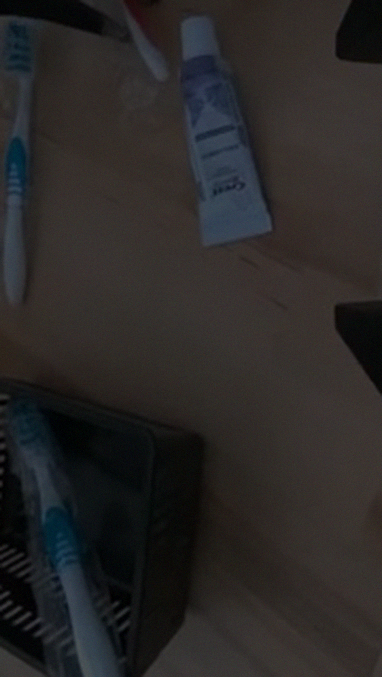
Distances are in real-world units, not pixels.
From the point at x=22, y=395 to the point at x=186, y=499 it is 8.6 cm.
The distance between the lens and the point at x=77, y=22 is 31.7 cm.
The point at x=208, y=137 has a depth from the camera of 29.2 cm.
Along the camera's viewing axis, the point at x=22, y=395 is 31.9 cm out.
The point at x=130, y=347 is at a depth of 34.6 cm.
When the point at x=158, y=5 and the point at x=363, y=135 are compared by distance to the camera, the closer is the point at x=363, y=135.
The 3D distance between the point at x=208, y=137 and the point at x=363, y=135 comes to 6.8 cm.
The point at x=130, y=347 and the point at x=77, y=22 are 15.9 cm apart.
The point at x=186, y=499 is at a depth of 30.5 cm.
